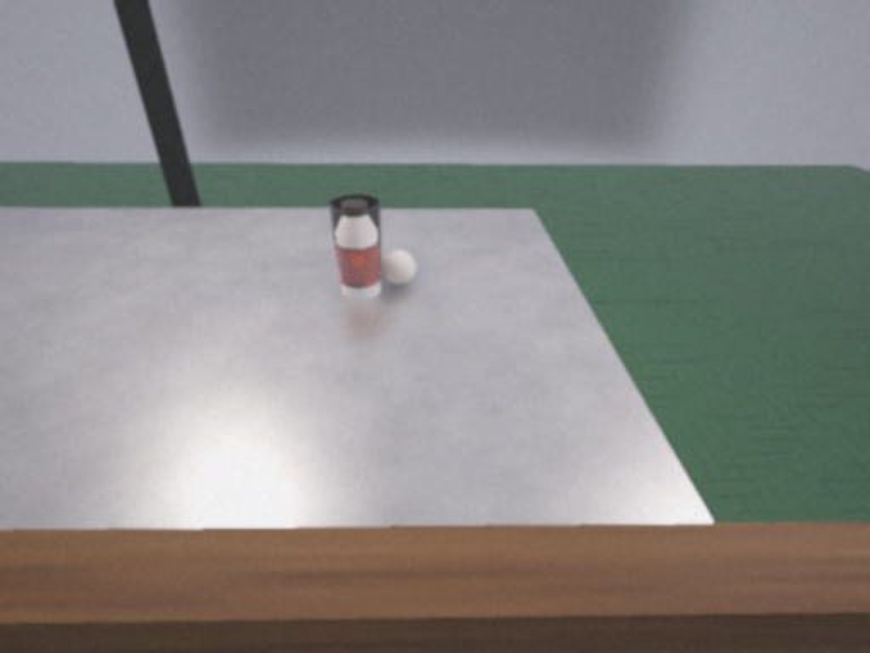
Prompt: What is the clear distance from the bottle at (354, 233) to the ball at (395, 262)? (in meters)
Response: 0.008

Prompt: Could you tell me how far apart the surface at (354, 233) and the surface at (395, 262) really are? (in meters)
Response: 0.073

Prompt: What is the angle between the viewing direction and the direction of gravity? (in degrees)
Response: 58

